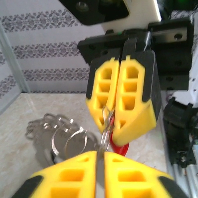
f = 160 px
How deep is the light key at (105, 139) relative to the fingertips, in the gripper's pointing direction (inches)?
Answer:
0.8 inches
